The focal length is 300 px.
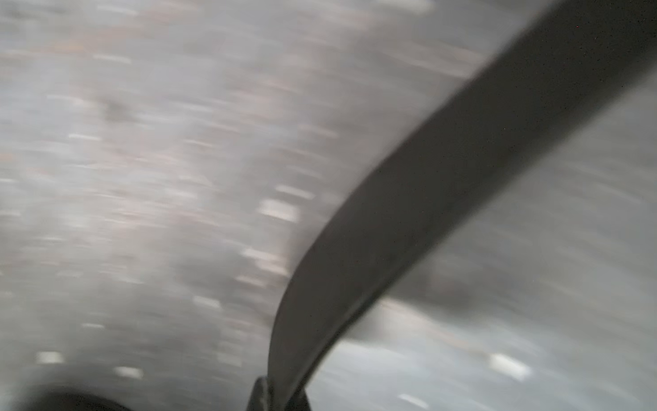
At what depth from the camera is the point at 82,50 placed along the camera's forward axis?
0.086 metres

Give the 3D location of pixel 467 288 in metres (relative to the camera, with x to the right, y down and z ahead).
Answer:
(0.040, 0.023, 0.095)

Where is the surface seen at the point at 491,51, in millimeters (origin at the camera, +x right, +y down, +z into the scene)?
(36, -33, 77)

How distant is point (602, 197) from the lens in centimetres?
8.4

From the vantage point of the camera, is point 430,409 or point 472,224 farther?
point 430,409

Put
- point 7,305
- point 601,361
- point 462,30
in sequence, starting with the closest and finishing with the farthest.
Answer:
point 462,30
point 601,361
point 7,305

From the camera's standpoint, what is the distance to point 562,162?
83mm

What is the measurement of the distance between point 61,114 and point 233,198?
0.068m

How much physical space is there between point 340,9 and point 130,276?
0.115 metres

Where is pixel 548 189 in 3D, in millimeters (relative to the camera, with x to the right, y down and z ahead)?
(54, -3, 85)

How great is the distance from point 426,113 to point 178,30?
0.235 ft

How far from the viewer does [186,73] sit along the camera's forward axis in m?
0.085

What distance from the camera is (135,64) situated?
0.282 ft

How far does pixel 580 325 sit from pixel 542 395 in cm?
2.6

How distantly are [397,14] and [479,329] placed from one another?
8.6cm

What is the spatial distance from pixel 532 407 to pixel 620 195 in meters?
0.066

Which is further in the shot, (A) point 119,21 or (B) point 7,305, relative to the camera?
(B) point 7,305

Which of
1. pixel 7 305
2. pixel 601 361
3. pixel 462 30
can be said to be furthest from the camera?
pixel 7 305

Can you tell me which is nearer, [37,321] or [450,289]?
[450,289]

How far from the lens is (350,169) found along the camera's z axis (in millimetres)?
89

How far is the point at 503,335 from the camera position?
0.322ft

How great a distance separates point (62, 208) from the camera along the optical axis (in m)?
0.105

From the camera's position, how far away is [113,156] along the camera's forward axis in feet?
0.314
